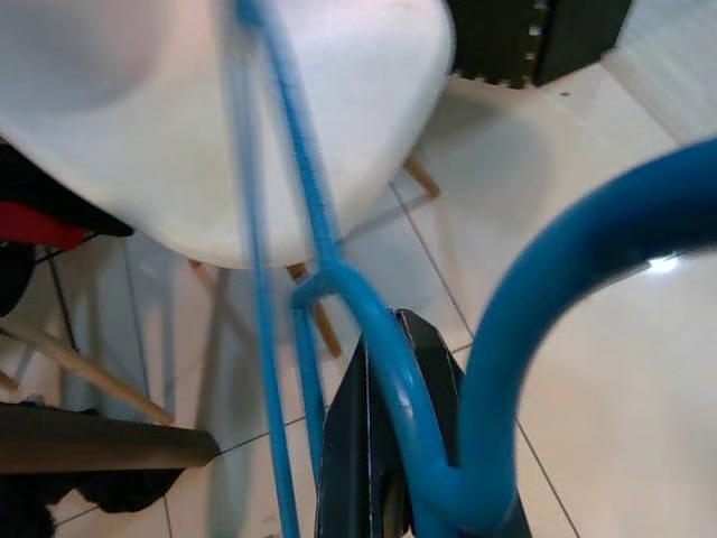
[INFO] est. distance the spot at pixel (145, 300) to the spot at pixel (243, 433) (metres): 0.350
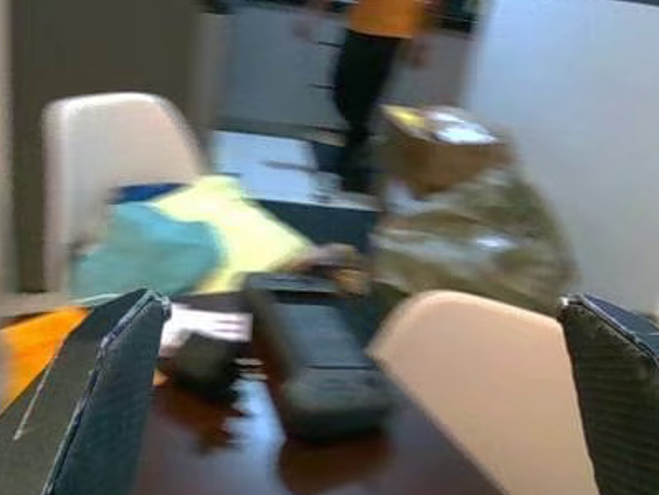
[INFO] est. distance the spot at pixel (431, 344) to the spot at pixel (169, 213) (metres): 0.563
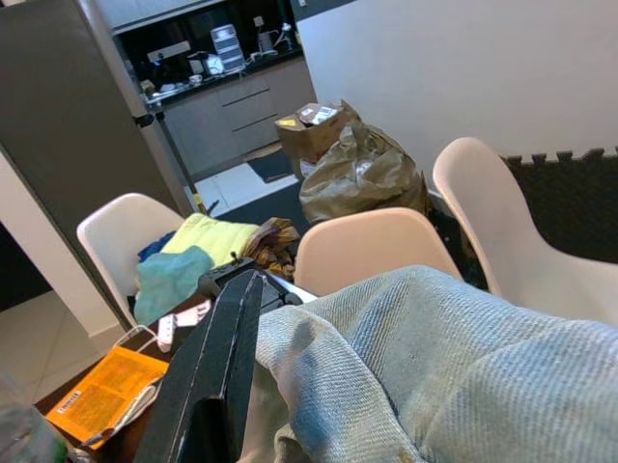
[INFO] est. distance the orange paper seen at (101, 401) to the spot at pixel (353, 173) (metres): 1.262
